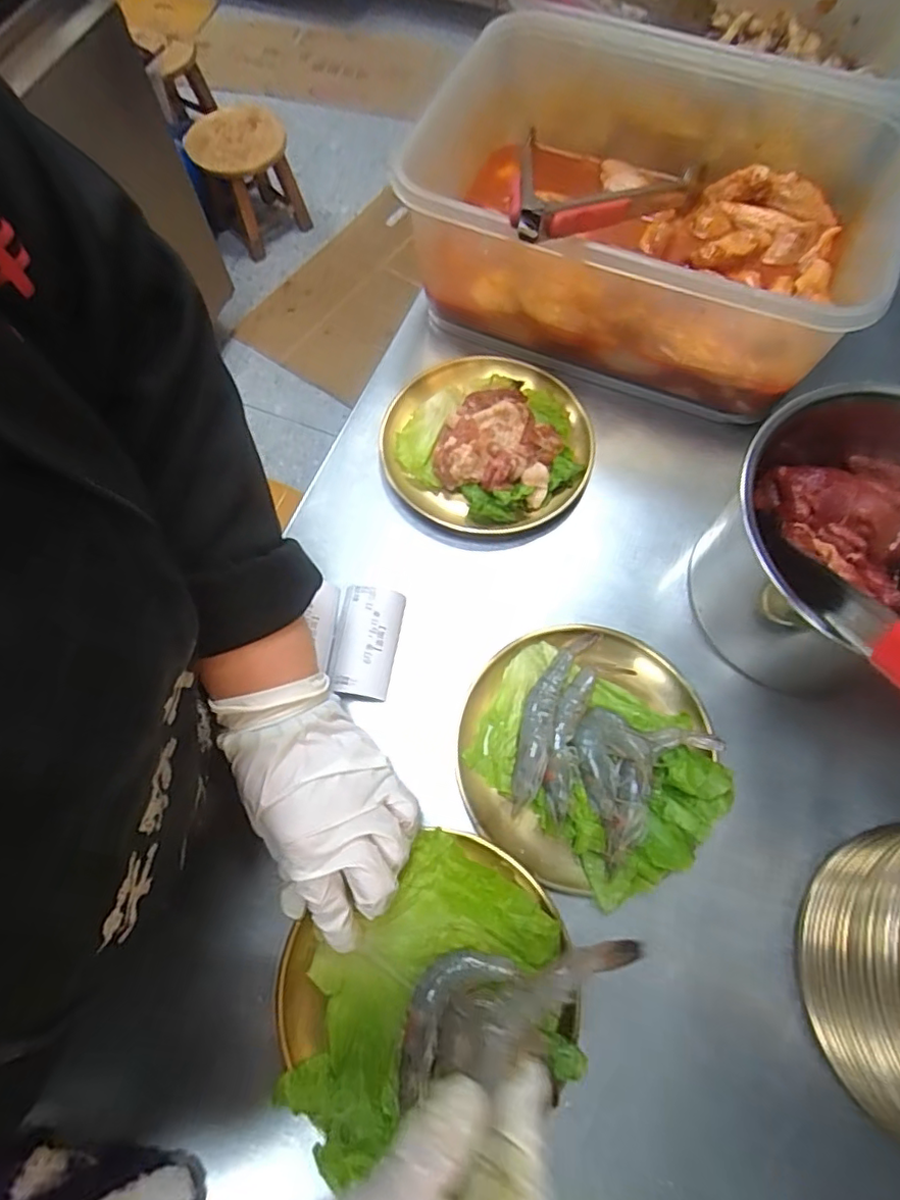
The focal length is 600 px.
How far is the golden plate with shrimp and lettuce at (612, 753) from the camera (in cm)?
38.4
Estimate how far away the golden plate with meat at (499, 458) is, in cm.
47.4
